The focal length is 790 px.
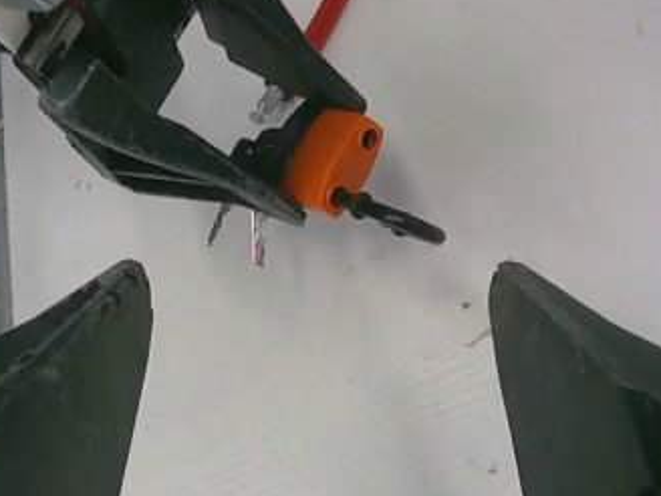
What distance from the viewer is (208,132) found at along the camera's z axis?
460 millimetres

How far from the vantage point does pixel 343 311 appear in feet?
1.23

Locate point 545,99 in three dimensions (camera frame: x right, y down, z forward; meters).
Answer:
(0.108, -0.075, 0.392)

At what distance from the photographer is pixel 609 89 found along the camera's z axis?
38.1 cm

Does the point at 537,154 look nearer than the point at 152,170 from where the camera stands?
No

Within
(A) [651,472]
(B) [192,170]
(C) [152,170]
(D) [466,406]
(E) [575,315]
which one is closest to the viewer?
(A) [651,472]

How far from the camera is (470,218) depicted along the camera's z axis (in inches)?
14.75

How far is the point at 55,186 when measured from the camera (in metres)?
0.48

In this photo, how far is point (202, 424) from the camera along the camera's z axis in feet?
1.22

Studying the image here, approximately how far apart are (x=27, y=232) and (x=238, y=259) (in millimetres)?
149

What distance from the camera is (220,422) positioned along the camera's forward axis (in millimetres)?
370

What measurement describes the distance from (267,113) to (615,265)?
17.4 centimetres

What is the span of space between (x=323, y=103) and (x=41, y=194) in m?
0.24

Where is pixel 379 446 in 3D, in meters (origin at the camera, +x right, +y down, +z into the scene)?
(0.021, 0.083, 0.339)

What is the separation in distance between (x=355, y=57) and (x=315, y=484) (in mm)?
238

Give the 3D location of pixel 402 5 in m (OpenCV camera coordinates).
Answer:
(0.042, -0.144, 0.456)

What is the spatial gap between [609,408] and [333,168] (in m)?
0.22

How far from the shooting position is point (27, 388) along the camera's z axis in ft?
0.29

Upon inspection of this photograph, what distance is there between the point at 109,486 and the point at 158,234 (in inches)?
12.69

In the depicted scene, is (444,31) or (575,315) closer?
(575,315)

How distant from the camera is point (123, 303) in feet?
0.42

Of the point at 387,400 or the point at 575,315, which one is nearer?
the point at 575,315

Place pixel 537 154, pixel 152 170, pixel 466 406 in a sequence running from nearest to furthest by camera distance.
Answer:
pixel 152 170, pixel 466 406, pixel 537 154
